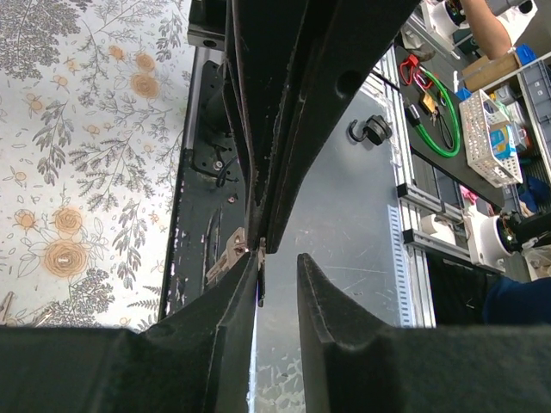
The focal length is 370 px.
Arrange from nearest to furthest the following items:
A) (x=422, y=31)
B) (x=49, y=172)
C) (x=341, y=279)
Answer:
1. (x=49, y=172)
2. (x=341, y=279)
3. (x=422, y=31)

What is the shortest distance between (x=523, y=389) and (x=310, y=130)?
10.5 centimetres

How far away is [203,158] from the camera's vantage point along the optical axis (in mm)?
534

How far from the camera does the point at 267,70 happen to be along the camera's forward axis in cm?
11.4

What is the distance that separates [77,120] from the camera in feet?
1.467

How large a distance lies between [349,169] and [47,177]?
538mm

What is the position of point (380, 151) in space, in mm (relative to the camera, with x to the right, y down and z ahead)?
(244, -127, 857)

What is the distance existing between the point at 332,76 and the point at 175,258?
1.299 ft

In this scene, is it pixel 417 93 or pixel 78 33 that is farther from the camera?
pixel 417 93

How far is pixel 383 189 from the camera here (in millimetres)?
815

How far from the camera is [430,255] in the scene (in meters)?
0.896

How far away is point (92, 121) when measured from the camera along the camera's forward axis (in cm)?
45.9

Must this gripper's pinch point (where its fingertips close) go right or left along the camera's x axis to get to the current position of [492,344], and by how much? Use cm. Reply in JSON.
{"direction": "right", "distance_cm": 1.9}

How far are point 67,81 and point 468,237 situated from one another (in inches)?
36.60

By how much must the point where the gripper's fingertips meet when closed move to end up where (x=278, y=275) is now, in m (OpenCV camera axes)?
(0.004, 0.084, 0.407)

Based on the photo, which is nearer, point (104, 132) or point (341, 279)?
point (104, 132)

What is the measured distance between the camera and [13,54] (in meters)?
0.427

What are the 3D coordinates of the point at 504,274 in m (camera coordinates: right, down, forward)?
(0.634, 0.187, 1.003)

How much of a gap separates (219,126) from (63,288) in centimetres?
30.1

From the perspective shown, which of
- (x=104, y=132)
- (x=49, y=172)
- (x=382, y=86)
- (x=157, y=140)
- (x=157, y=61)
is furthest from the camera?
(x=382, y=86)

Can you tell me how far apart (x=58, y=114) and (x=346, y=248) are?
48.9 cm

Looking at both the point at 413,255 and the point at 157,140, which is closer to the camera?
the point at 157,140

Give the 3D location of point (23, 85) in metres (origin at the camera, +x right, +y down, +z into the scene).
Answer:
(-0.286, -0.137, 0.423)

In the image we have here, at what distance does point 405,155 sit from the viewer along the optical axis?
0.922 meters

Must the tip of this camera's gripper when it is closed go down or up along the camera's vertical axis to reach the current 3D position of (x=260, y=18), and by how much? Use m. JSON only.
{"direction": "up", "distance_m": 0.072}

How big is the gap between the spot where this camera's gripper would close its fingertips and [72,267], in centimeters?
33.0

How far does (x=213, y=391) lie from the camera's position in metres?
0.073
